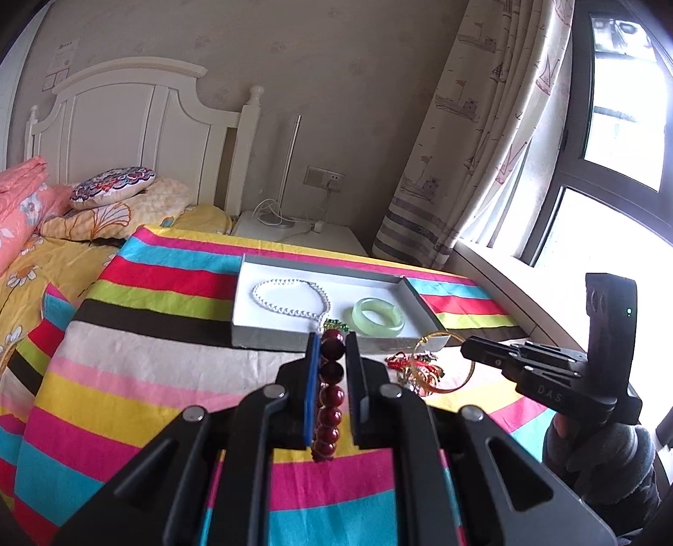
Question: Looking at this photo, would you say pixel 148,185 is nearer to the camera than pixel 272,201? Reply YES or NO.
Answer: YES

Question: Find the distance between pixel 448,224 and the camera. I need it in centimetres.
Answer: 77.0 cm

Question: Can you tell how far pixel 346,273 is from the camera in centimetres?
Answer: 45.7 cm

